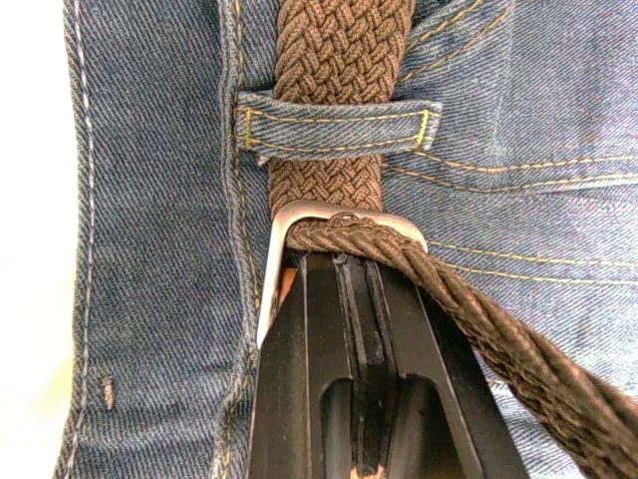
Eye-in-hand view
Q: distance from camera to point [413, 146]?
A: That's 97 millimeters.
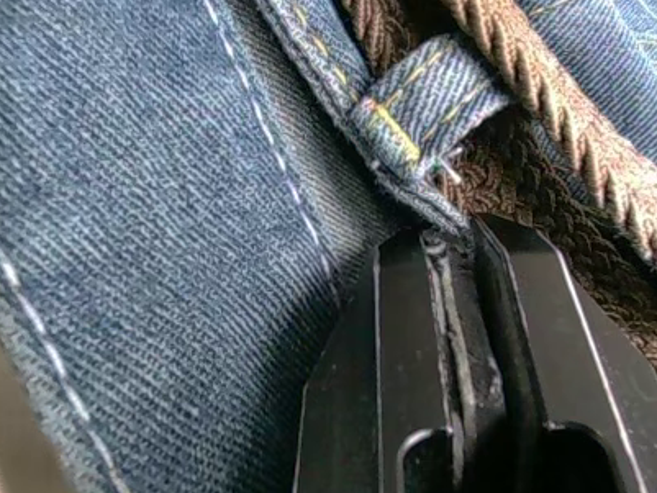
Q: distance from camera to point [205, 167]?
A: That's 89 millimeters.
